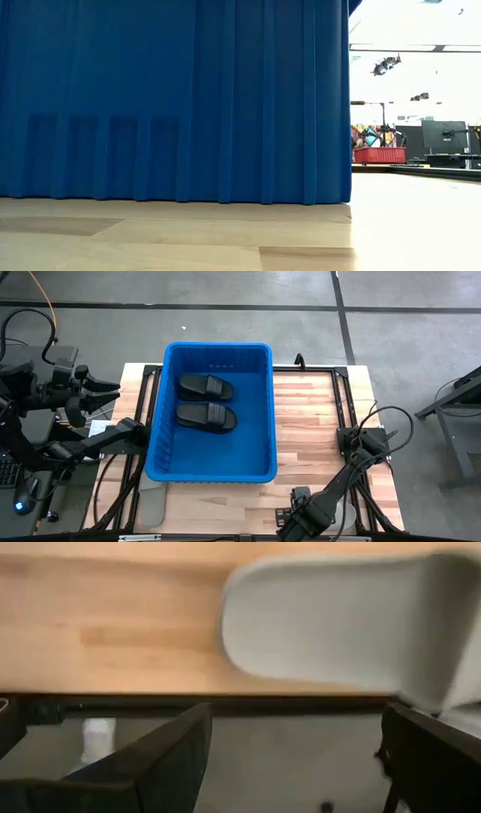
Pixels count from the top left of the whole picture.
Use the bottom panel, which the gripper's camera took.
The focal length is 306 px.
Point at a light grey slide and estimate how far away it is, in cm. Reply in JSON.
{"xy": [342, 620], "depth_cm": 22.3}
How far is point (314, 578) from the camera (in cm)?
21.0
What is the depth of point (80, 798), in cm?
4.3
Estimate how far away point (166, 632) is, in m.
0.22
